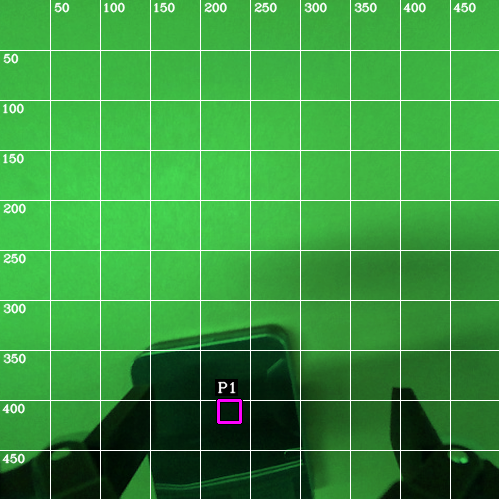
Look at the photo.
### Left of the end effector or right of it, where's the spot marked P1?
left

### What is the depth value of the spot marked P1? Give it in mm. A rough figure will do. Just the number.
182

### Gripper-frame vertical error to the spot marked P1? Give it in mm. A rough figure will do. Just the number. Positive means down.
+15

